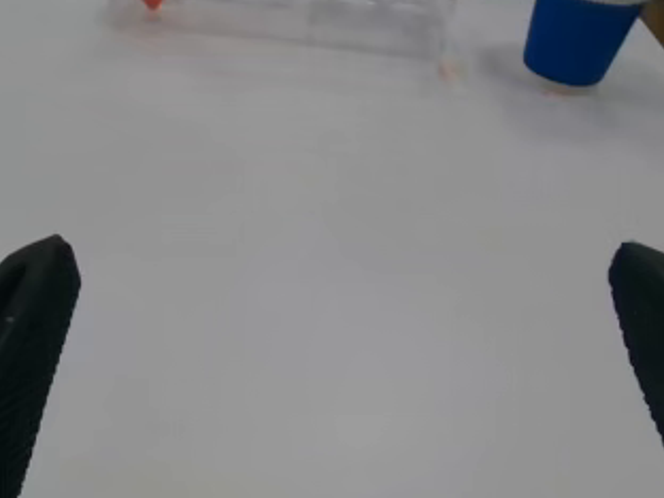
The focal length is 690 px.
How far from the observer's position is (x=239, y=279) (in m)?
0.32

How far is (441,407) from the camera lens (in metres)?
0.28

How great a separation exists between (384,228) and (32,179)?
0.611ft

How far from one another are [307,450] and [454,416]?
0.06 m

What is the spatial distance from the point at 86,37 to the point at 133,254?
0.23m

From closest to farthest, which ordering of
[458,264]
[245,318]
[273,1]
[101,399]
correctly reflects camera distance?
[101,399]
[245,318]
[458,264]
[273,1]

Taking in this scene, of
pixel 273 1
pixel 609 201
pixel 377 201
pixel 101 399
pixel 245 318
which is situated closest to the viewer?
pixel 101 399

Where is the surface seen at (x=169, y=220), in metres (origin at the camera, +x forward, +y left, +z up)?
(0.349, 0.083, 0.014)

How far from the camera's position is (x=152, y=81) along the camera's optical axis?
44.9 cm

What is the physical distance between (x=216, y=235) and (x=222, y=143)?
0.270 ft

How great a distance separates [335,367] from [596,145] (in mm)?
266

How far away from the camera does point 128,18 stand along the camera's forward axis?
51.1 cm

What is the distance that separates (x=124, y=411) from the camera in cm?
26.0

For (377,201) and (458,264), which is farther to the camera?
(377,201)

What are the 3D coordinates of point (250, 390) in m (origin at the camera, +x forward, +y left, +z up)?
(0.277, 0.033, -0.058)

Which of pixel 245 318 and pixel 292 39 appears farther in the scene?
pixel 292 39

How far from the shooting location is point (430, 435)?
0.27 m

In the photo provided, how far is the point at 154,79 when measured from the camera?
0.45m

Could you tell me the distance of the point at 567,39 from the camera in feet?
1.58

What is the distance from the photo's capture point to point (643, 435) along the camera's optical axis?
0.948 ft

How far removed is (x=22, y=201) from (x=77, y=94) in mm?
108

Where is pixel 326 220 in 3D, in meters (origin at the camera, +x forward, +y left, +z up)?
(0.367, 0.003, 0.015)

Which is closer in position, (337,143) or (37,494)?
(37,494)
